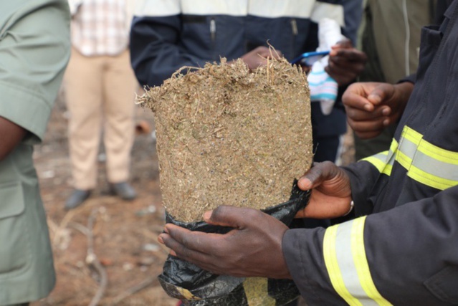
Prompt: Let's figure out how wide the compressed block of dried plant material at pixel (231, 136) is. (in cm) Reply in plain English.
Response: Looks like 25 centimeters.

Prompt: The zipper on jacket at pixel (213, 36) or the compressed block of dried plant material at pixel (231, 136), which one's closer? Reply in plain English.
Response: The compressed block of dried plant material is closer to the camera.

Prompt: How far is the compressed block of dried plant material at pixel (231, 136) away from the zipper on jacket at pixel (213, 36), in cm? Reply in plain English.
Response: My estimate is 63 centimeters.

